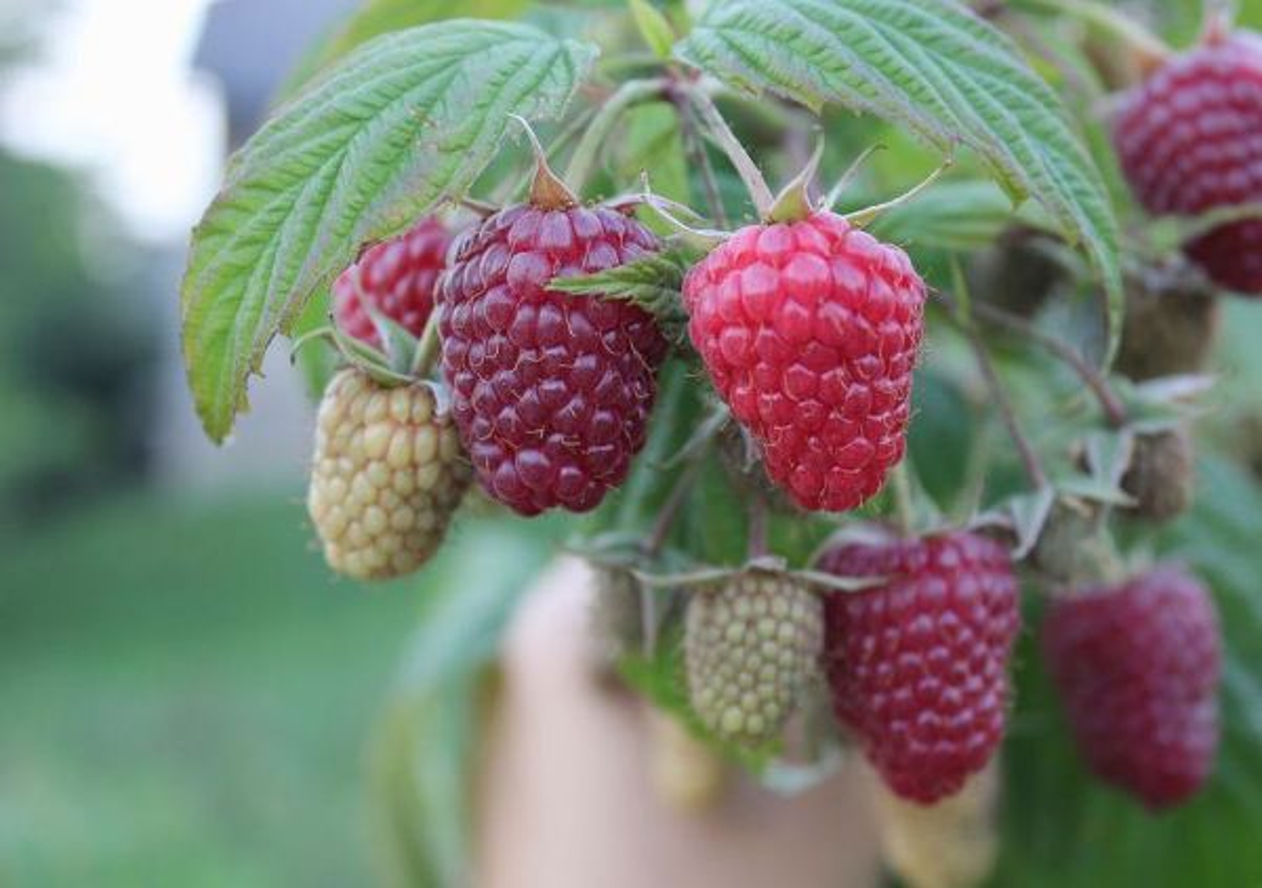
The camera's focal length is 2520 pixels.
**Question:** If you measured straight from the dark red raspberry @ (x=547, y=356) to the unripe green raspberry @ (x=383, y=476) with a ruler, what would you get in mm? Answer in JSON.
**Answer:** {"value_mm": 22}

**Question:** I'd like to know the width of the unripe green raspberry @ (x=383, y=476). In mm, please. Answer in JSON.
**Answer:** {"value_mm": 14}

**Question:** Distance of the dark red raspberry @ (x=547, y=356) from the lens in mm? Answer in JSON.
**Answer:** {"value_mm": 204}

**Question:** Quick check: width of the dark red raspberry @ (x=547, y=356) in mm? Answer in JSON.
**Answer:** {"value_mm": 18}

**Question:** Tell me the distance from the viewpoint to the unripe green raspberry @ (x=383, y=476). In mm, please. Answer in JSON.
**Answer:** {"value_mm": 217}

